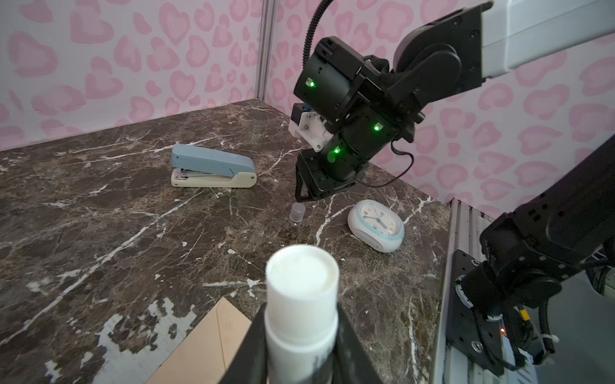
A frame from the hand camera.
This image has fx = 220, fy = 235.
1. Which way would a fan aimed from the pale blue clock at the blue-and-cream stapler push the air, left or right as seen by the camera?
Left.
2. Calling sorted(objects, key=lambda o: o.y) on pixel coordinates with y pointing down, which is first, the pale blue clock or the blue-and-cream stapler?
The blue-and-cream stapler.
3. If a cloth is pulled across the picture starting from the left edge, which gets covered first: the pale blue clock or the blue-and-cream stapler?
The blue-and-cream stapler.
